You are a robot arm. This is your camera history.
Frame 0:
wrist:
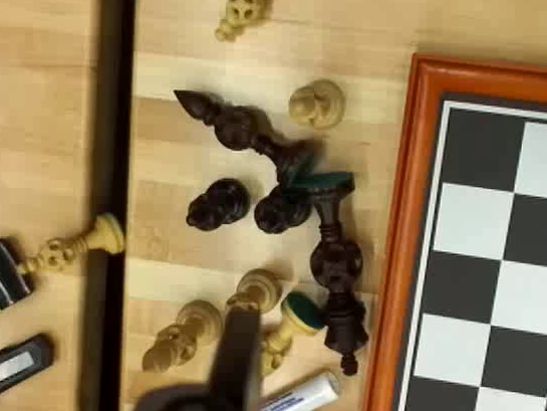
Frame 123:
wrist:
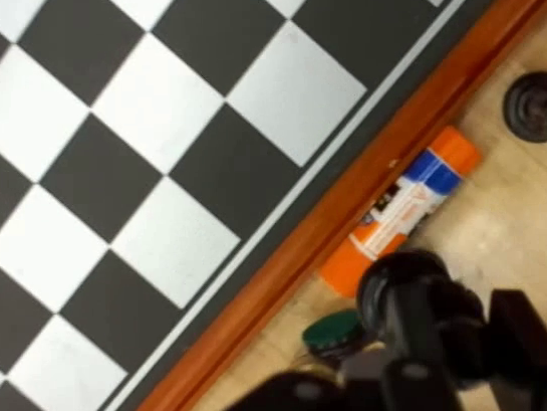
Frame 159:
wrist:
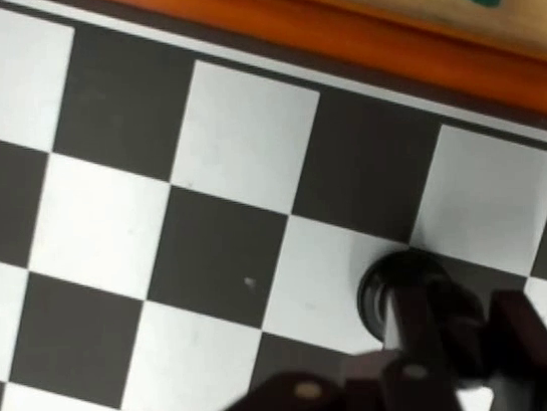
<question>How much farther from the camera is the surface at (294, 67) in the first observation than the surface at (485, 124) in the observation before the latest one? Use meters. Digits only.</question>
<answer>0.149</answer>
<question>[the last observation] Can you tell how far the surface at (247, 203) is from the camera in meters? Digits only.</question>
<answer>0.240</answer>
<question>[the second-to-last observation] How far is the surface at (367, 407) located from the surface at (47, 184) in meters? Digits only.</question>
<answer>0.228</answer>
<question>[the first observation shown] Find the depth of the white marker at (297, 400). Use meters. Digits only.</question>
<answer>0.466</answer>
